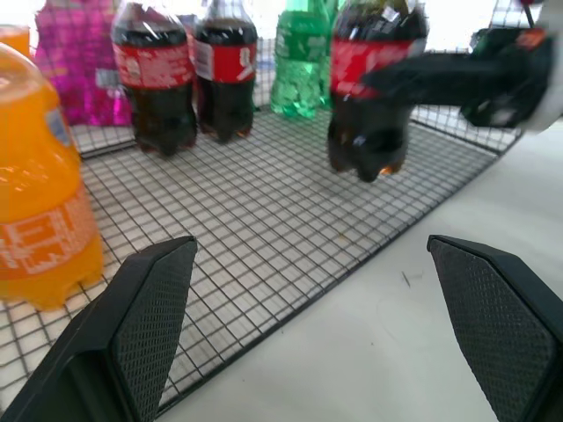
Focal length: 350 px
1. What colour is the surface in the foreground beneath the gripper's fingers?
The surface in the foreground is white.
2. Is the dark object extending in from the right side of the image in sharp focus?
No, it is blurred.
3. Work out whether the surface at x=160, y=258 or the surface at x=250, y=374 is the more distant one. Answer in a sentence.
As for the surface at x=160, y=258 and the surface at x=250, y=374, the farther away is the surface at x=250, y=374.
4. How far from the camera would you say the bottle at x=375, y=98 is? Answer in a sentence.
The distance between the lens and the bottle at x=375, y=98 is 20.9 centimeters.
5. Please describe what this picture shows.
The picture shows a gripper's two black fingers in front of a wire mesh holding several soft drink bottles with dark, orange and green colouring, while a blurred dark object reaches towards one bottle from the right.
